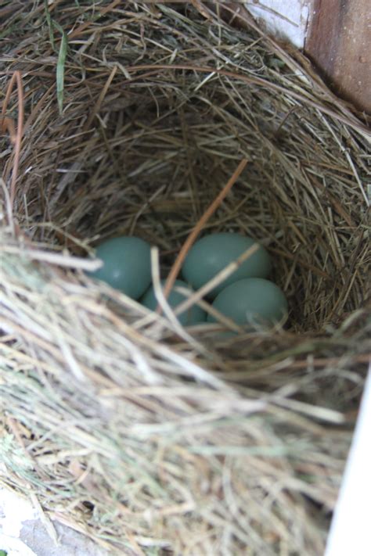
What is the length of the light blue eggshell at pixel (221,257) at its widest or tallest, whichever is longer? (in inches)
0.8 in.

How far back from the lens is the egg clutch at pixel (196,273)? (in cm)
About 23.3 cm from the camera.

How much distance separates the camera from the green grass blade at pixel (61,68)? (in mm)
About 220 mm from the camera.

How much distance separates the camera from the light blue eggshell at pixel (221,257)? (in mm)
Looks like 230 mm.

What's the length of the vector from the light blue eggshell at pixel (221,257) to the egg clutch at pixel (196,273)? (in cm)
I get 0.8 cm.

